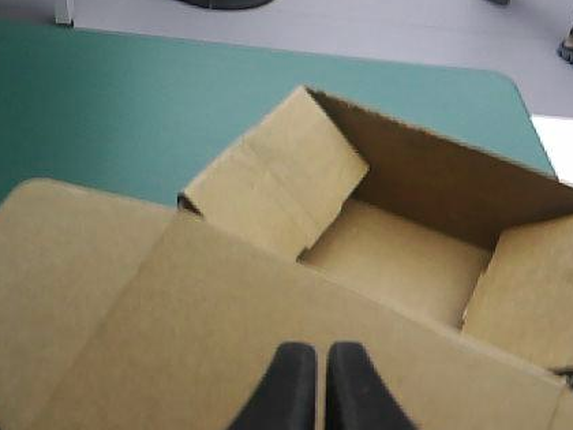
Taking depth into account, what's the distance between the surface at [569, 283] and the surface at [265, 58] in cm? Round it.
About 48cm.
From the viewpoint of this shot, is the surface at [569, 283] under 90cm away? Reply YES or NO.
YES.
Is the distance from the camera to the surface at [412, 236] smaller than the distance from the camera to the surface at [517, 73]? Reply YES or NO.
YES.
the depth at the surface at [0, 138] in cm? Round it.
About 66cm.
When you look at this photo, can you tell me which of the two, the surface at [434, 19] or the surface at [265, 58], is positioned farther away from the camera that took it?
The surface at [434, 19].
